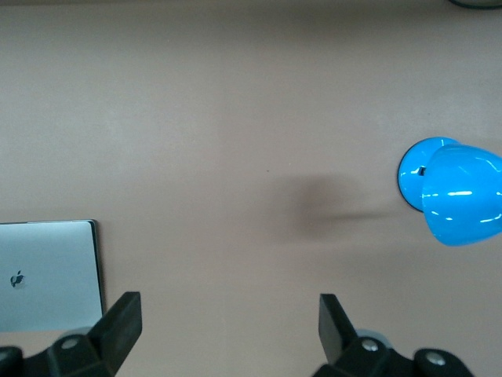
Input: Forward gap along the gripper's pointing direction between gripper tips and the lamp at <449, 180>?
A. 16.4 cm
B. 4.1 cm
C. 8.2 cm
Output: A
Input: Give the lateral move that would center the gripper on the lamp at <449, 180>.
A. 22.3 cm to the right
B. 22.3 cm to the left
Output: A
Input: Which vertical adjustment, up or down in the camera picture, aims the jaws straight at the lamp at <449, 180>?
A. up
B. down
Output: A
